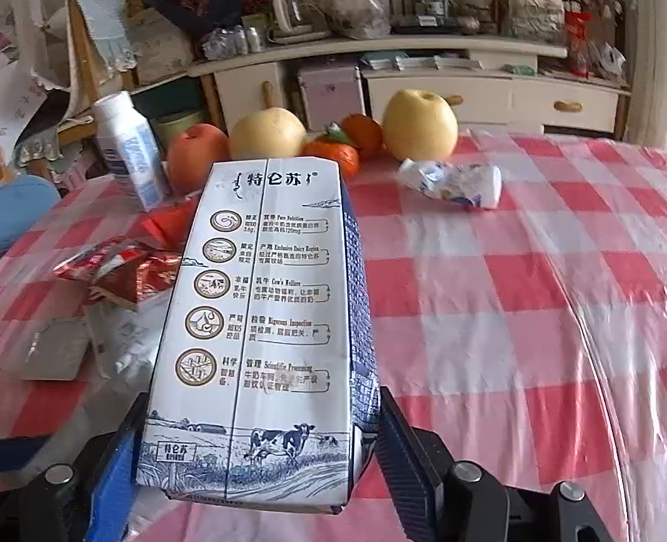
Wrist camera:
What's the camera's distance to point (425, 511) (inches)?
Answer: ~2.7 in.
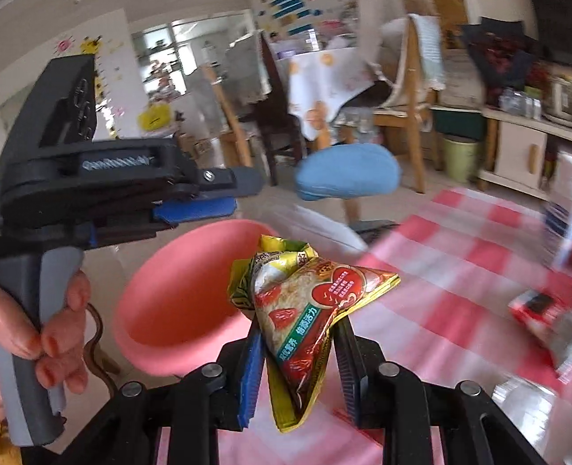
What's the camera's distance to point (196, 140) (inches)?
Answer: ~126.7 in.
